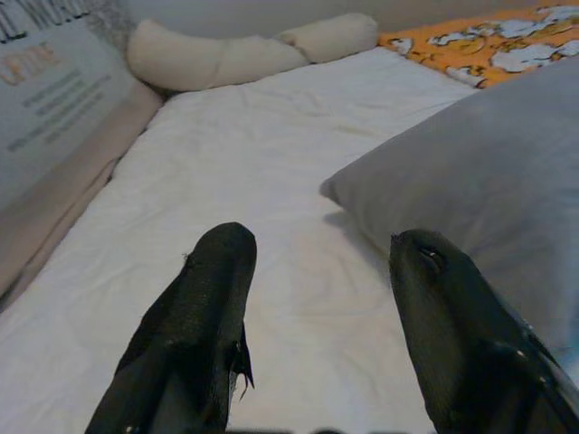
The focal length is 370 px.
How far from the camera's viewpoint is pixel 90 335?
0.36 m

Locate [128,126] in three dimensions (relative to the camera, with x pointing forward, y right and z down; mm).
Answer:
(872, -385, -220)

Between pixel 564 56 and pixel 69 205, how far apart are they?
98.5cm

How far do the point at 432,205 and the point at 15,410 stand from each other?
37.8 cm

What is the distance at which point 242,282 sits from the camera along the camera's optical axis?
3.34 inches

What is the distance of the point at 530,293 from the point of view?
0.21 meters

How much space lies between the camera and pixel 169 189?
0.61 m

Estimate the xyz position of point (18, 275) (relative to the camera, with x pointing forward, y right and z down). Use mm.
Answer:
(472, -350, 72)

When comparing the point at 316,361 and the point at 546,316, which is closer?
the point at 546,316

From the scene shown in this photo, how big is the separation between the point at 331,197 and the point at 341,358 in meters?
0.17

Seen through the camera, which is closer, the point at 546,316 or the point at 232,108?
the point at 546,316

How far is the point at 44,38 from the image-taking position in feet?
2.32

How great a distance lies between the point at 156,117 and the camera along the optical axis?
3.190 ft

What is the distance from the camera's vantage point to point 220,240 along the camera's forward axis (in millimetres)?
90

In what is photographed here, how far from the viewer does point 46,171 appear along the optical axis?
606 mm

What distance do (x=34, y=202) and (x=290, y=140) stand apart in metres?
0.43

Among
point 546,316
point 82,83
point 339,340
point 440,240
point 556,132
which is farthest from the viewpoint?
point 82,83

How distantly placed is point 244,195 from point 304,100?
1.327ft

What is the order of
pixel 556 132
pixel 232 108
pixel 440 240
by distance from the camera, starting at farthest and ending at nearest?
pixel 232 108
pixel 556 132
pixel 440 240

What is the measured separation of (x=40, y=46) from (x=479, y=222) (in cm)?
80.3

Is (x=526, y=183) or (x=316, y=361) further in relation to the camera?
(x=316, y=361)

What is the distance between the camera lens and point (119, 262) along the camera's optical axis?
460mm

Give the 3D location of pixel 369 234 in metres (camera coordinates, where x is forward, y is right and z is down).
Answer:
(0.348, 0.073, 0.015)
